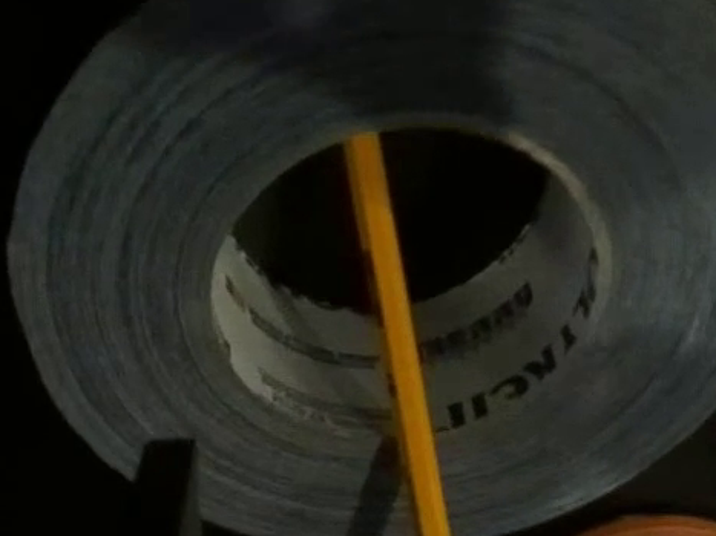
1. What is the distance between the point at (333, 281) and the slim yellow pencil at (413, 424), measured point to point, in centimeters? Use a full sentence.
In the real scene, the point at (333, 281) and the slim yellow pencil at (413, 424) are separated by 5.2 cm, point to point.
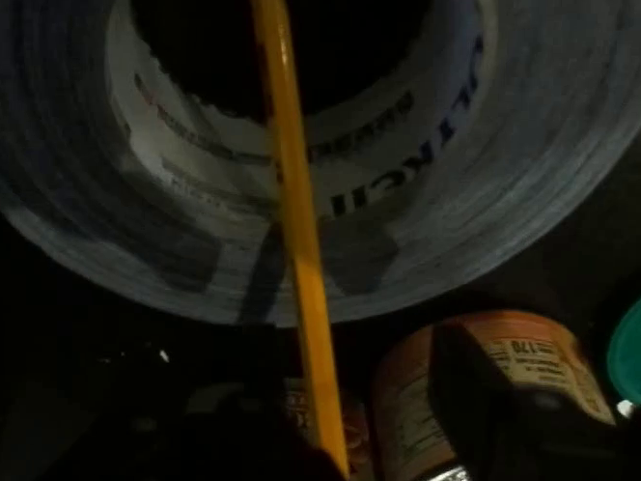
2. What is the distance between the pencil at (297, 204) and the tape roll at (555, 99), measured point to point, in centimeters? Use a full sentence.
In the real scene, the pencil at (297, 204) and the tape roll at (555, 99) are separated by 5.8 cm, point to point.
